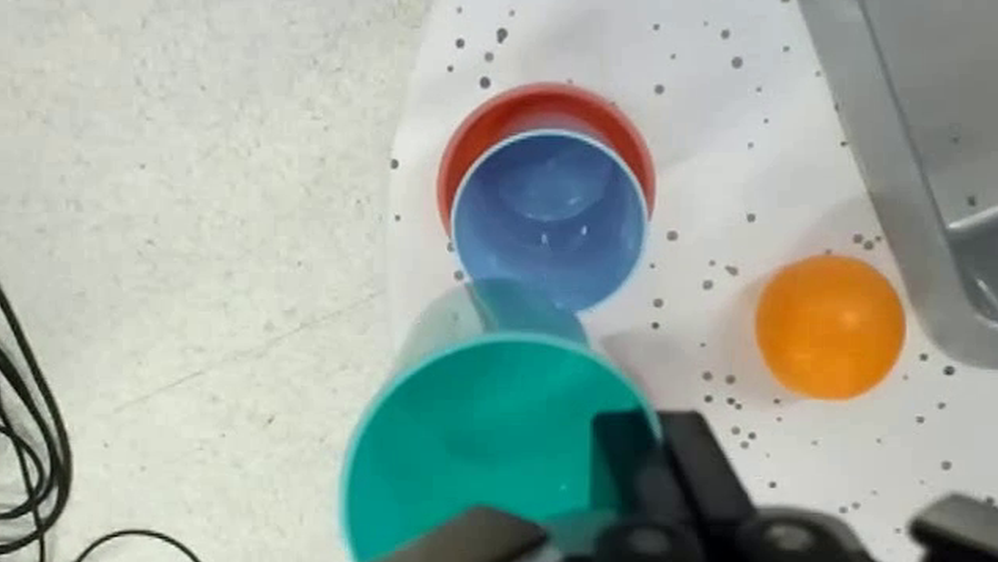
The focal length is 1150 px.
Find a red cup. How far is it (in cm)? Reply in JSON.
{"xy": [543, 104], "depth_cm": 30.1}
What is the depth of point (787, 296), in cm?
33.4
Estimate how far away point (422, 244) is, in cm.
36.6
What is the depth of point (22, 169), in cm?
96.1
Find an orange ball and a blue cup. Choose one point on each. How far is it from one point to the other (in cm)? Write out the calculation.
Orange ball: pixel (830, 312), depth ≈ 32.4 cm
Blue cup: pixel (551, 199), depth ≈ 30.8 cm
Offset in the image plane ≈ 8.5 cm
Depth offset = 32.4 − 30.8 = 1.6 cm
Distance = √(offset in the image plane² + depth offset²) = √(8.5² + 1.6²) = 8.6 cm
